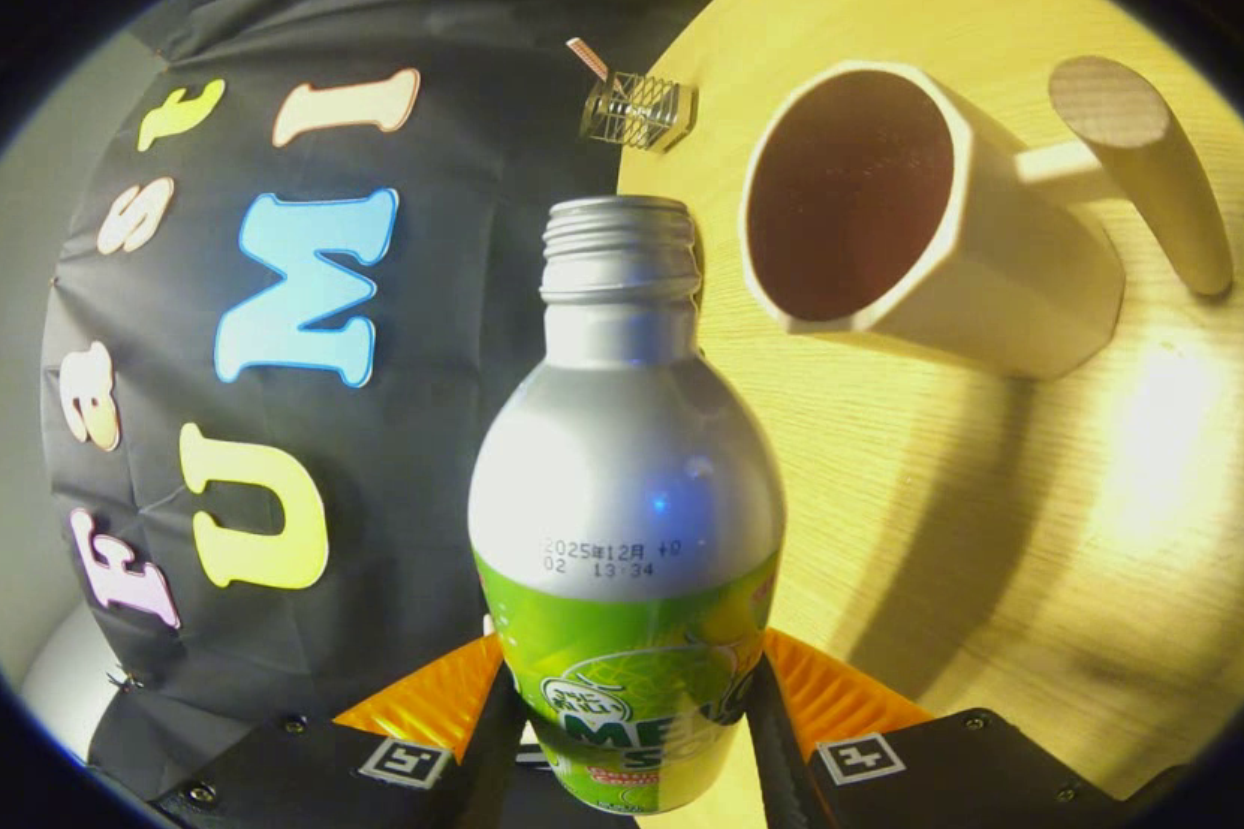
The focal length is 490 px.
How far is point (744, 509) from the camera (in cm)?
8.3
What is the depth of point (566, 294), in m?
0.081
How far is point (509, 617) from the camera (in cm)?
9.0
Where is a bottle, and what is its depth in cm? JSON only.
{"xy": [626, 484], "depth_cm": 7.7}
